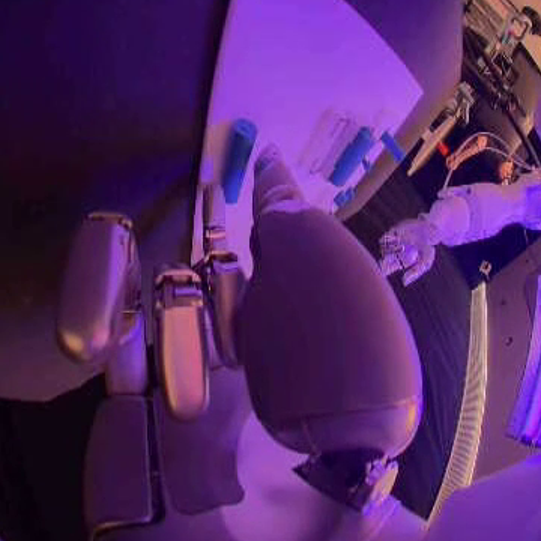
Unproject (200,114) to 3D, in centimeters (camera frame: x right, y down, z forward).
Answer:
(-3.7, -6.6, 9.0)

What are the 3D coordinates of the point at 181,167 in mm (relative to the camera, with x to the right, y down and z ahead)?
(-54, -49, 108)

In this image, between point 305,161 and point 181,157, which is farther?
point 305,161

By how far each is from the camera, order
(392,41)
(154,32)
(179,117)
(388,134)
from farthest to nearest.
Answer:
(388,134) > (392,41) > (179,117) > (154,32)

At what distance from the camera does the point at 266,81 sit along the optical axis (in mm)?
96

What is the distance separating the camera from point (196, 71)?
70mm

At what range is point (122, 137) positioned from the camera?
0.228ft

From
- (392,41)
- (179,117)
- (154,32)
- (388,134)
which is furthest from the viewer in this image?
(388,134)

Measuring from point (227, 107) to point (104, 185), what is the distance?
7.5cm

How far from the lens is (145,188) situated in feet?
0.330

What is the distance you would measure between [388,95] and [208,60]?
0.232 m

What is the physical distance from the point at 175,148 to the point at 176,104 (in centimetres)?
2.2

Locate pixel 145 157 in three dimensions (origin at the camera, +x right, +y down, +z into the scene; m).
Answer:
(-0.065, -0.046, 0.086)

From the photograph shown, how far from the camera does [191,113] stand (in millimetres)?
86

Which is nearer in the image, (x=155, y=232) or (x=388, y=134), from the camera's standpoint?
(x=155, y=232)

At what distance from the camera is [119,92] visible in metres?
0.054

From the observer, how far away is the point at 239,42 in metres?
0.068

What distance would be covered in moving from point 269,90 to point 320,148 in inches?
3.30

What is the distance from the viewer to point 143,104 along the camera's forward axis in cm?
6.6

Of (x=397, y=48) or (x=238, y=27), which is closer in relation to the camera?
(x=238, y=27)

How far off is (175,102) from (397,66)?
232 millimetres

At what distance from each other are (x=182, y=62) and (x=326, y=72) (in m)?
0.104

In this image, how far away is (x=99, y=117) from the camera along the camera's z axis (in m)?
0.056
